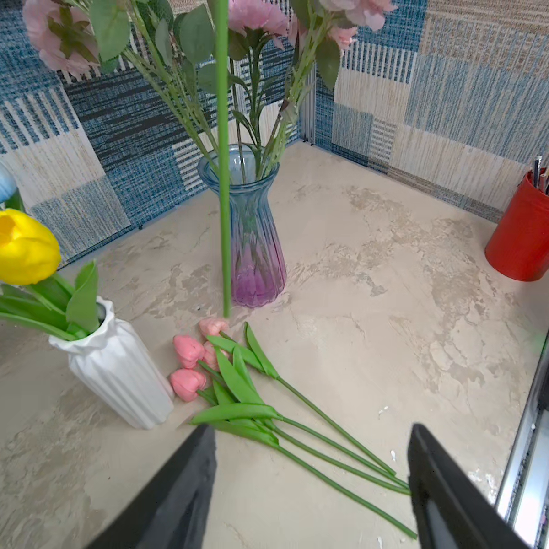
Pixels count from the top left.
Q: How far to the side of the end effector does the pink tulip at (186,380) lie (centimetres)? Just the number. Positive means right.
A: -16.1
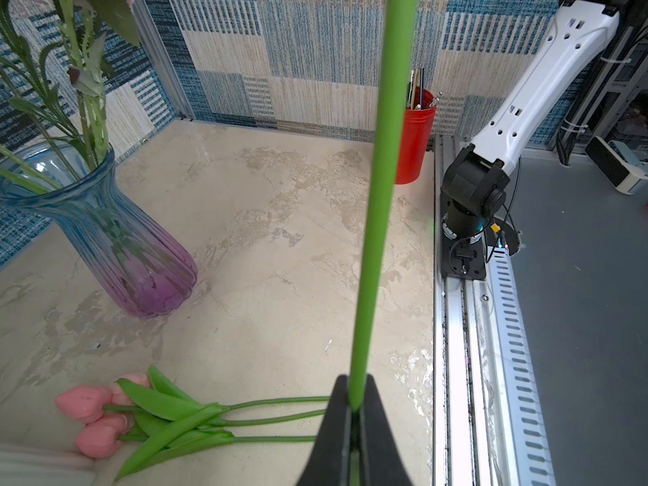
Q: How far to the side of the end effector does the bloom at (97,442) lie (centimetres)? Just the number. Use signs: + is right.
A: -27.1
